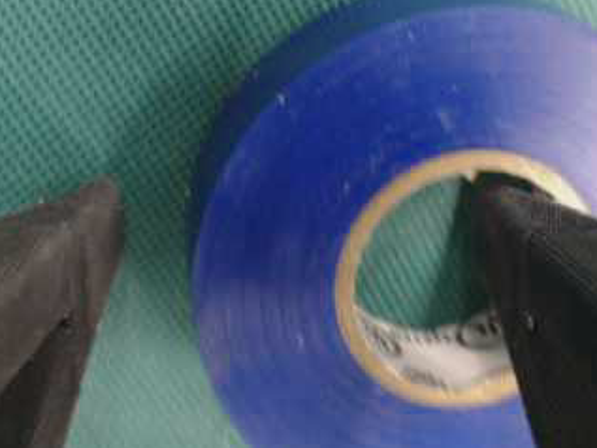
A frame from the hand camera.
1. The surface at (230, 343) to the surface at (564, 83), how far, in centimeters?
around 5.5 centimeters
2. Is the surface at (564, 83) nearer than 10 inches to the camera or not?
yes
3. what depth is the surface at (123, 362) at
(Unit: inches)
around 7.0 inches
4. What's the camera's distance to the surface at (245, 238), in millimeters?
around 153 millimeters
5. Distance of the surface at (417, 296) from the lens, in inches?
around 7.1 inches
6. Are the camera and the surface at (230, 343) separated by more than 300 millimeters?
no
